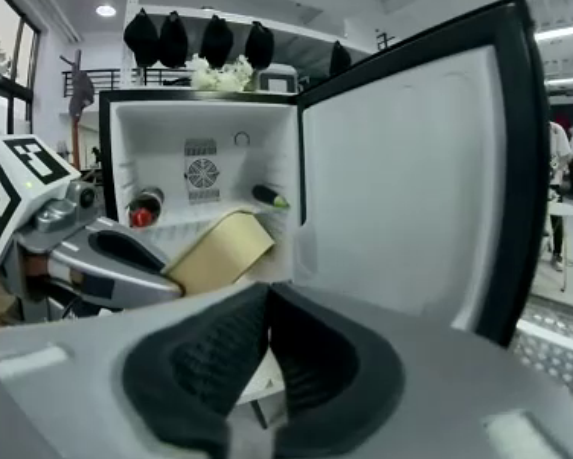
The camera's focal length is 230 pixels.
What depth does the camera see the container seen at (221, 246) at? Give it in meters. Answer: 0.179 meters
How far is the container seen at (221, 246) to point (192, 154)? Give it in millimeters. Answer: 494 millimeters
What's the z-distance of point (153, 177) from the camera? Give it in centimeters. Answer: 54.4 centimeters
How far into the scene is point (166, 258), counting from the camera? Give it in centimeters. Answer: 20.6 centimeters
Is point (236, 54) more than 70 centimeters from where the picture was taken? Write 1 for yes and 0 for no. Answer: 1
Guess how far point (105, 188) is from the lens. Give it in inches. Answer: 13.3 inches
